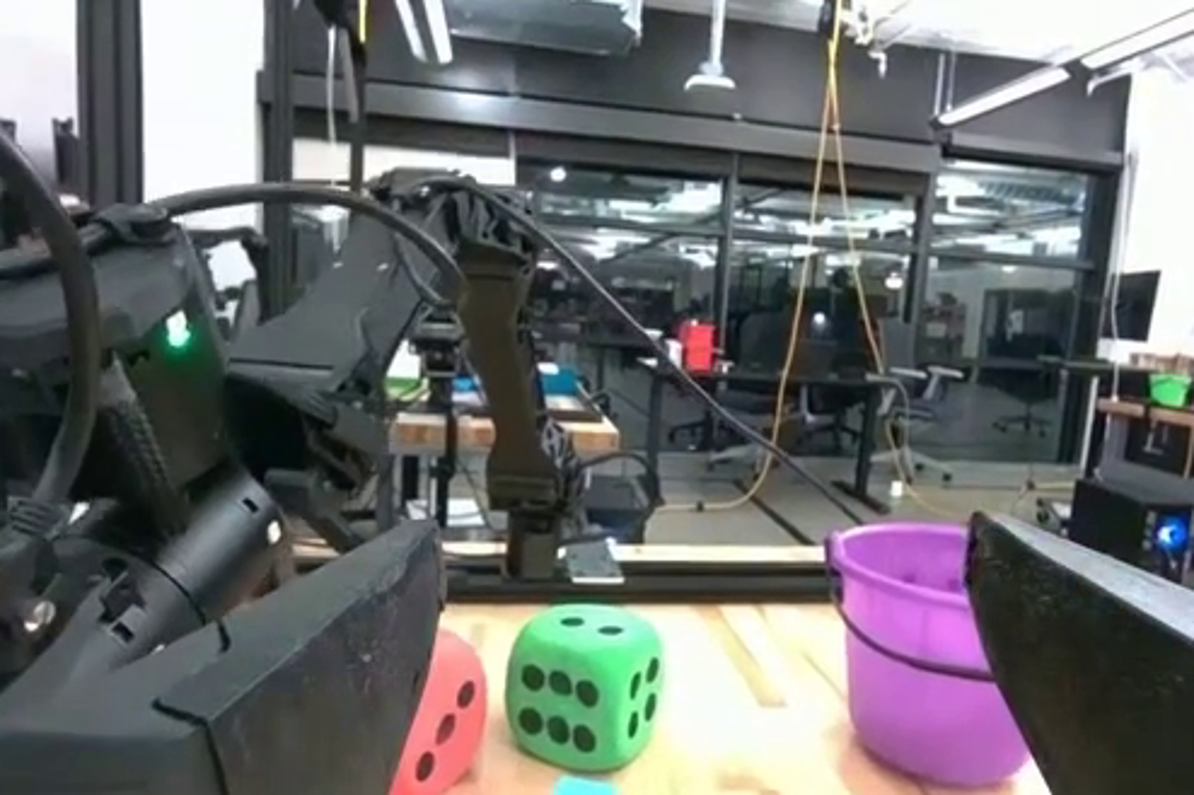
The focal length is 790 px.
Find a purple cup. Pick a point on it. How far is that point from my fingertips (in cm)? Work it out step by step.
Where the fingertips would meet: pixel (722, 559), depth ≈ 10.9 cm
Purple cup: pixel (929, 651), depth ≈ 45.1 cm
Ahead = object depth - fingertip depth = 45.1 - 10.9 = 34.2 cm
Right of the fingertips ≈ 15.3 cm
Down from the fingertips ≈ 11.2 cm
Straight-line distance = √(ahead² + right² + down²) = √(34.2² + 15.3² + 11.2²) = 39.1 cm
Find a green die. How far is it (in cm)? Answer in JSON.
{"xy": [583, 687], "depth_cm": 46.5}
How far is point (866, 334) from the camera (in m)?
4.27
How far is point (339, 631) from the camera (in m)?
0.08
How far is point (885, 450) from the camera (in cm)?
475.1
